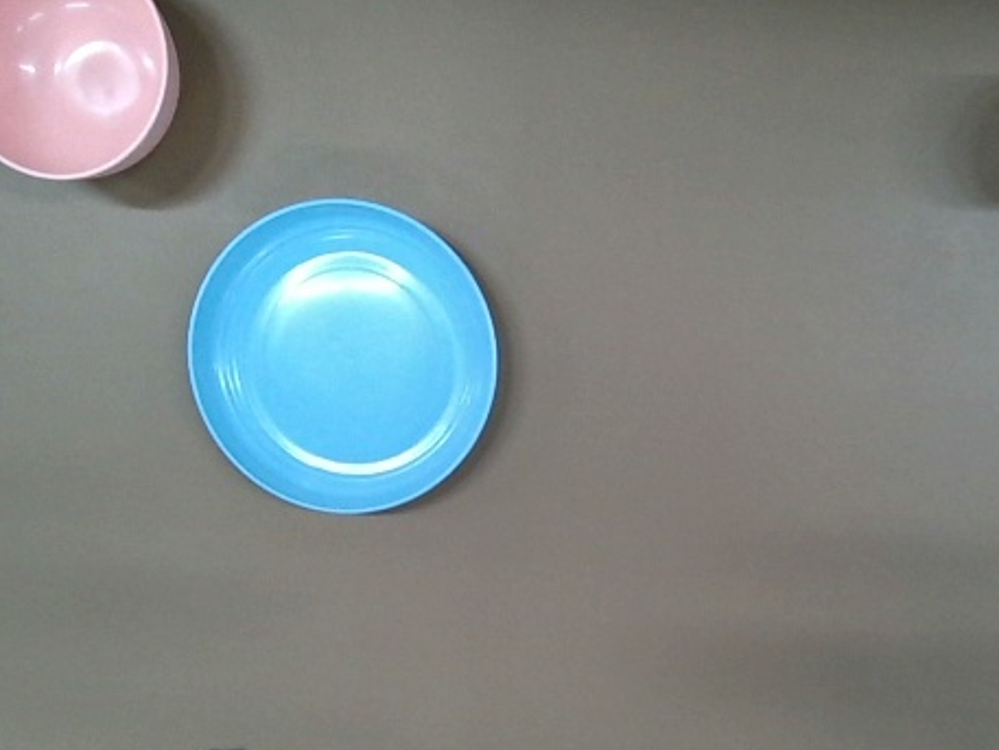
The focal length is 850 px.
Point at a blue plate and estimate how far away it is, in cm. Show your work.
Pixel: (342, 355)
Edges: (344, 200), (344, 512)
Size in pixels = 512 - 200 = 312 px
True size ~ 19.8 cm
Distance = focal length * true size / size in pixels = 850 * 19.8 / 312 = 53.9 cm
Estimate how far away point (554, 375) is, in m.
0.55
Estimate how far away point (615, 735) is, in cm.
58.7
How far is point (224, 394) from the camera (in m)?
0.55
